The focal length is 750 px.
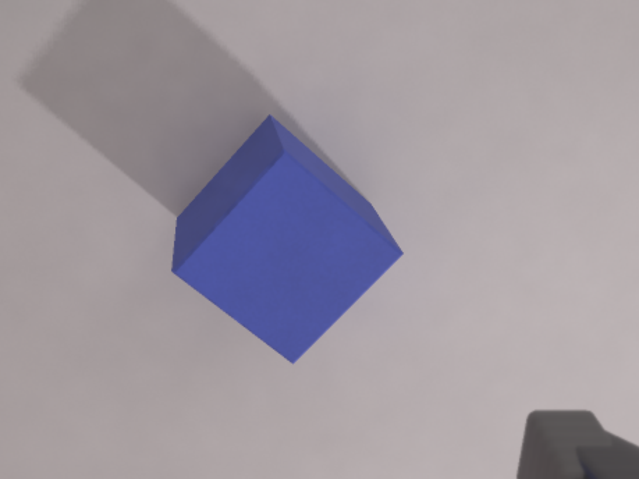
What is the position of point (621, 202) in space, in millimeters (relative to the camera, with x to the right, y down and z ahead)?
(80, -10, 205)

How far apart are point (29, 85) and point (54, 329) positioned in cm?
6.4

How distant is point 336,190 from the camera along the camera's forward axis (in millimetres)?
162

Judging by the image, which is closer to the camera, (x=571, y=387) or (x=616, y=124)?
(x=616, y=124)

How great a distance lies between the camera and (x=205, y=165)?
0.185 m

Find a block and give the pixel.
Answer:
(281,241)

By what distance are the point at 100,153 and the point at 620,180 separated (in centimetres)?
13.4

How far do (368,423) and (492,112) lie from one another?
94mm

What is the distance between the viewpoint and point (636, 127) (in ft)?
0.650

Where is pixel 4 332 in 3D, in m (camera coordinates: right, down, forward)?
(-0.083, 0.024, 0.193)

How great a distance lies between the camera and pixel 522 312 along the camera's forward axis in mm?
213

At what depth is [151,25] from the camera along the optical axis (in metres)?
0.172

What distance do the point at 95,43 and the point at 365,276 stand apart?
8.2cm

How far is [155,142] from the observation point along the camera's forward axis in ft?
0.595

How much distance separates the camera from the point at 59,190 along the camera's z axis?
0.597 feet

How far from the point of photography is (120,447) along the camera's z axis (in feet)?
0.693
